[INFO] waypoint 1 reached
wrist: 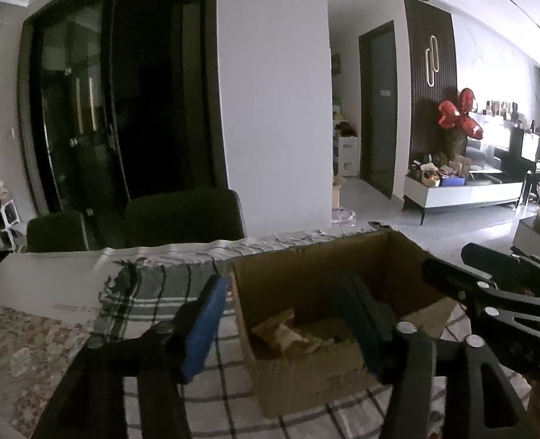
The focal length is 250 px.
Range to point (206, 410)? The depth is 0.24 m.
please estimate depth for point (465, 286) It's roughly 0.10 m from the lens.
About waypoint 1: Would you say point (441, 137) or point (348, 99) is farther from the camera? I think point (348, 99).
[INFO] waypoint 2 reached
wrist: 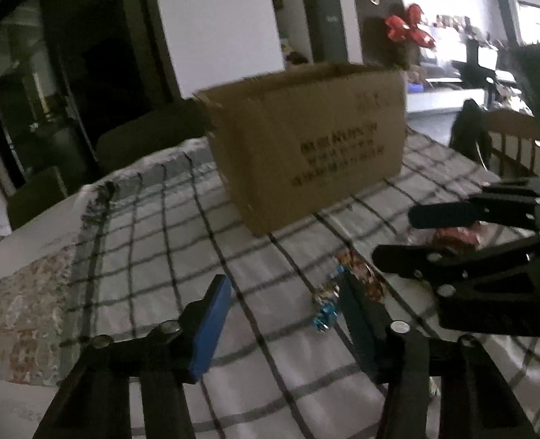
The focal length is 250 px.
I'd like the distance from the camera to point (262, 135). Maybe 0.21 m.
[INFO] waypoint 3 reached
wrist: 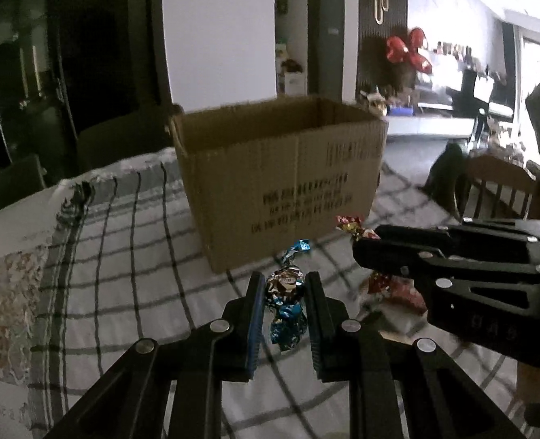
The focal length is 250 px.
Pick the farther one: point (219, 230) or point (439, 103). It would be point (439, 103).
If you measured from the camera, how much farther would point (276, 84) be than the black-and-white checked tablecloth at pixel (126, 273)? 1.01 m.
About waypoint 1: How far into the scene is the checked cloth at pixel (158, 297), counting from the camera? I'd estimate 0.44 m.
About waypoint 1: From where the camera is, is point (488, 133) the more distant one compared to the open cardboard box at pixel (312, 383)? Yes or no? yes
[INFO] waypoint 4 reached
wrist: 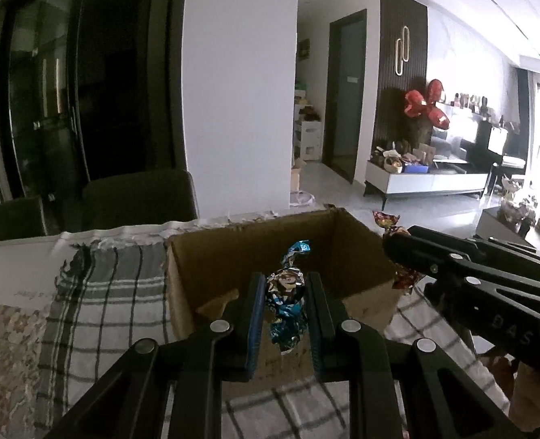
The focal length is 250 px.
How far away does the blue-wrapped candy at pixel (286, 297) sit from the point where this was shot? 0.12 m or so.
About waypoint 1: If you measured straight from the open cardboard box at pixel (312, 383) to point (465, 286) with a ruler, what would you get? About 0.16 m, straight-line.
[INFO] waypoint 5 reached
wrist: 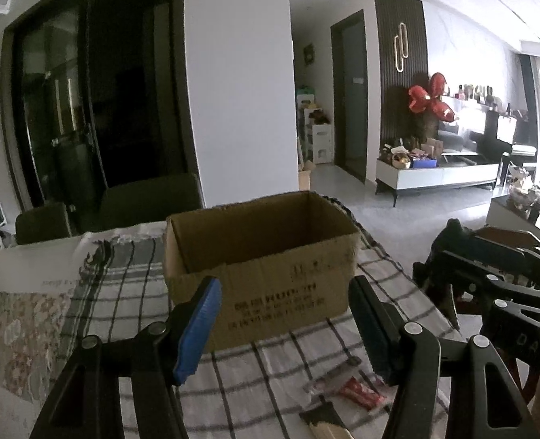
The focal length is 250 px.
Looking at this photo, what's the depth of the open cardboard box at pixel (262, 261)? 0.25 m, roughly.
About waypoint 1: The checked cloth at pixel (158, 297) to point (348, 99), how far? 3.81 m
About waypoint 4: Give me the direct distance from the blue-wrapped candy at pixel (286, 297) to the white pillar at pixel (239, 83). Around 1.26 m, point to point.
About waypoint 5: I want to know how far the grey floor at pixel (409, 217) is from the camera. Looks like 2.02 m.
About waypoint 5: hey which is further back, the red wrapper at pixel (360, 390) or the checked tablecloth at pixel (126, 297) Looks like the checked tablecloth.
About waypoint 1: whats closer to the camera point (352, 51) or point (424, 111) It looks like point (424, 111) is nearer.
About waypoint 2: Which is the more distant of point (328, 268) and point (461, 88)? Point (461, 88), it's more distant.
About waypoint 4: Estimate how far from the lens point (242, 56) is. About 1.06 m from the camera.
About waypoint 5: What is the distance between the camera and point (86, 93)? I'd estimate 1.11 m.
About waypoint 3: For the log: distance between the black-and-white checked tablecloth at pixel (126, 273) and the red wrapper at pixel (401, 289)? Around 0.33 m.
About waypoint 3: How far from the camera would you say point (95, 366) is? I'd say 0.18 m.
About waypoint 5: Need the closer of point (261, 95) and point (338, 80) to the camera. It looks like point (261, 95) is nearer.
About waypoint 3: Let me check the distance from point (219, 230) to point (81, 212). Looks like 0.38 m.
